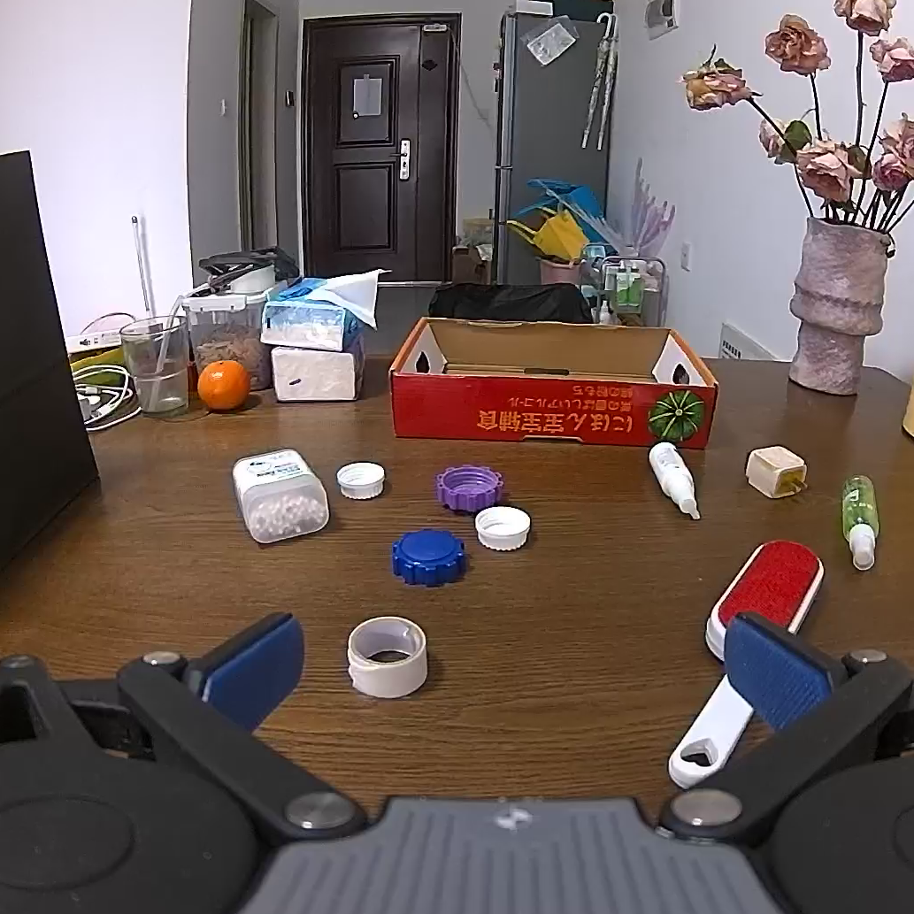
Assuming the lens faces south, is the purple ridged lid west or east of the white cap at (861, 538)?
Answer:
East
Along the image's horizontal, which way should someone push the blue cap at (423, 558) to move it toward the white cap at (861, 538), right or left?
Answer:
Right
